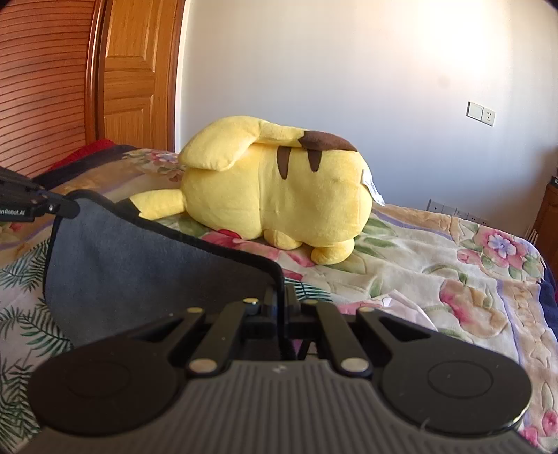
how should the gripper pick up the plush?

Squeeze it gently around the body, since it's soft and will compress.

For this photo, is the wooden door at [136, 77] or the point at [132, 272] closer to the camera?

Looks like the point at [132, 272].

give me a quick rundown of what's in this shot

A yellow plush toy with brown markings sits on a floral-patterned bedspread, with a dark gripper in the foreground, a plain pale wall behind and wooden furniture or doors at the sides.

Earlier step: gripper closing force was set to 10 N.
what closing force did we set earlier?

10 N

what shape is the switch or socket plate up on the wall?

rectangular

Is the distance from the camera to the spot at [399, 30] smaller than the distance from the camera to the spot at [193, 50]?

Yes

